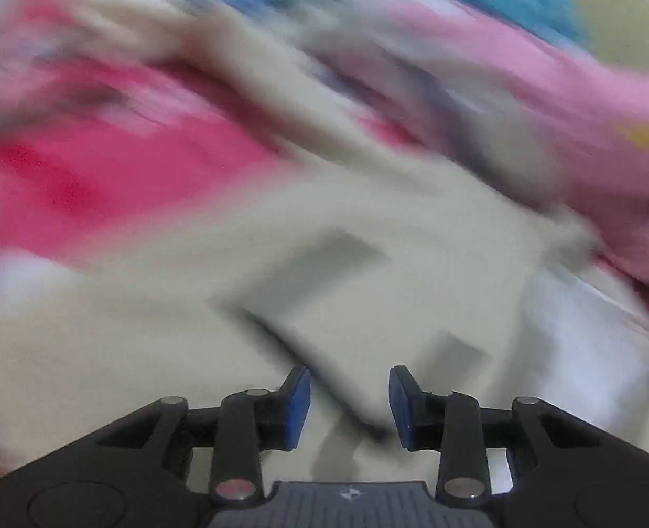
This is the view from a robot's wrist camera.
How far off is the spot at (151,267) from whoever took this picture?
21.0 cm or so.
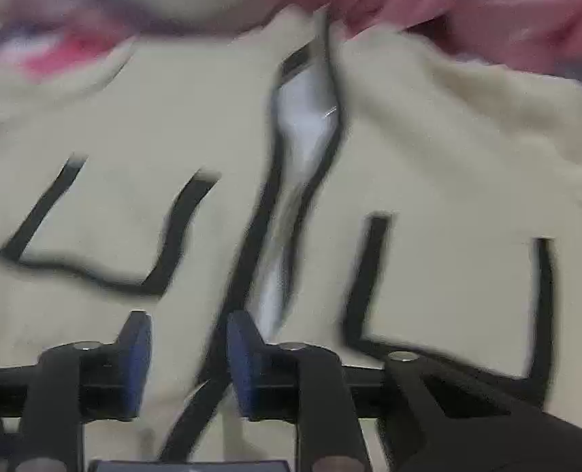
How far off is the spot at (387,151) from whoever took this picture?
37.0 cm or so.
